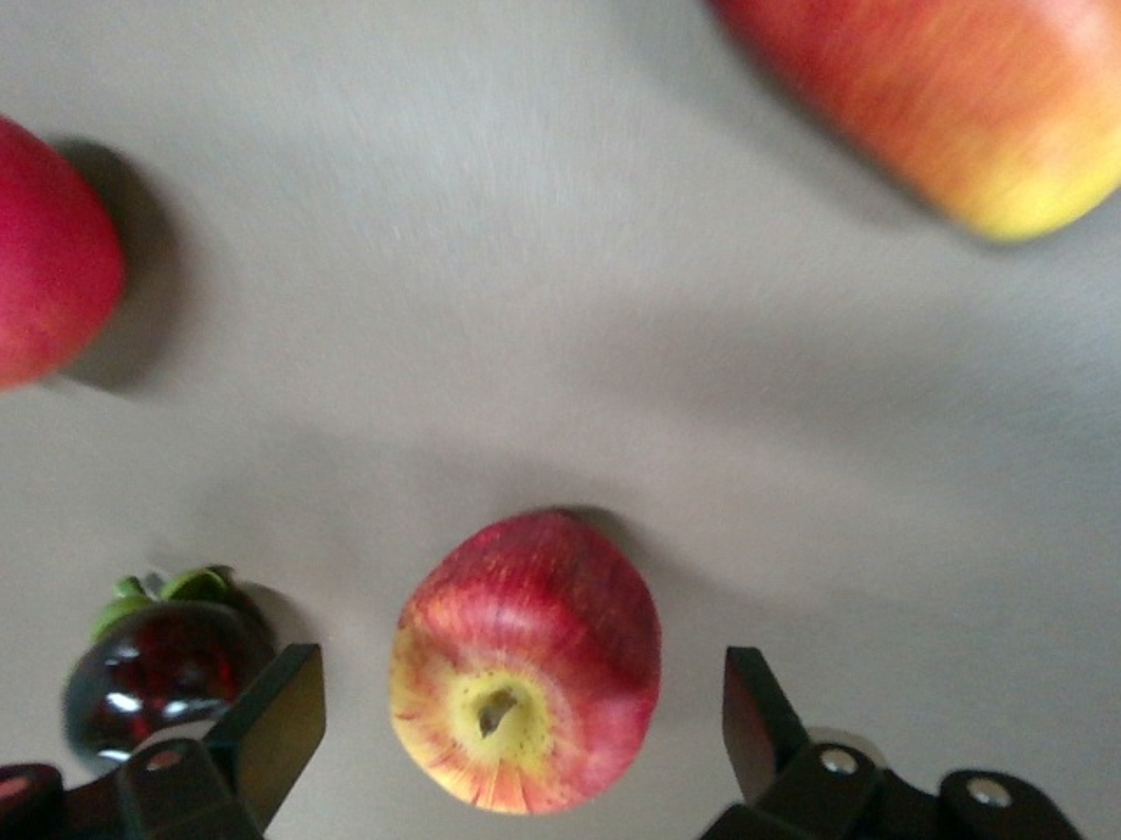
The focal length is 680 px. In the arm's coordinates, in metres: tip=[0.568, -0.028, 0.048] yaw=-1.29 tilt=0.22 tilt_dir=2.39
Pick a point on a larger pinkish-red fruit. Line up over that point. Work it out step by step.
Larger pinkish-red fruit: at (46, 252)
Going straight down, the gripper lands at: (523, 683)
Error right in the picture ≈ -0.128 m
Error up in the picture ≈ 0.106 m
Picture right, in the arm's axes = (cos(yaw), sin(yaw)) = (cos(-1.29), sin(-1.29)) = (0.277, -0.961)
Picture up, in the arm's axes = (-sin(yaw), cos(yaw)) = (0.961, 0.277)
Move = error right · picture right + error up · picture up = -0.128 · (0.277, -0.961) + 0.106 · (0.961, 0.277) = (0.066, 0.152) m
Target = tip + move = (0.568, -0.028) + (0.066, 0.152) = (0.634, 0.124) m
Length of the move = √(0.066² + 0.152²) = 0.166 m
Lined up to begin with (within 0.02 m)? 0.166 ≥ 0.02, so no
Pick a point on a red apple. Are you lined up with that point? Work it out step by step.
Red apple: at (526, 660)
Going straight down, the gripper lands at: (523, 683)
Error right in the picture ≈ 0.004 m
Error up in the picture ≈ 0.012 m
Picture right, in the arm's axes = (cos(yaw), sin(yaw)) = (cos(-1.29), sin(-1.29)) = (0.277, -0.961)
Picture up, in the arm's axes = (-sin(yaw), cos(yaw)) = (0.961, 0.277)
Move = error right · picture right + error up · picture up = 0.004 · (0.277, -0.961) + 0.012 · (0.961, 0.277) = (0.013, -0.001) m
Target = tip + move = (0.568, -0.028) + (0.013, -0.001) = (0.581, -0.029) m
Length of the move = √(0.013² + (-0.001)²) = 0.013 m
Lined up (within 0.02 m)? 0.013 < 0.02, so yes
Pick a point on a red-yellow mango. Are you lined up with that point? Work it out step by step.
Red-yellow mango: at (944, 98)
Going straight down, the gripper lands at: (523, 683)
Error right in the picture ≈ 0.087 m
Error up in the picture ≈ 0.128 m
Picture right, in the arm's axes = (cos(yaw), sin(yaw)) = (cos(-1.29), sin(-1.29)) = (0.277, -0.961)
Picture up, in the arm's axes = (-sin(yaw), cos(yaw)) = (0.961, 0.277)
Move = error right · picture right + error up · picture up = 0.087 · (0.277, -0.961) + 0.128 · (0.961, 0.277) = (0.147, -0.048) m
Target = tip + move = (0.568, -0.028) + (0.147, -0.048) = (0.715, -0.076) m
Length of the move = √(0.147² + (-0.048)²) = 0.155 m
Lined up (within 0.02 m)? 0.155 ≥ 0.02, so no
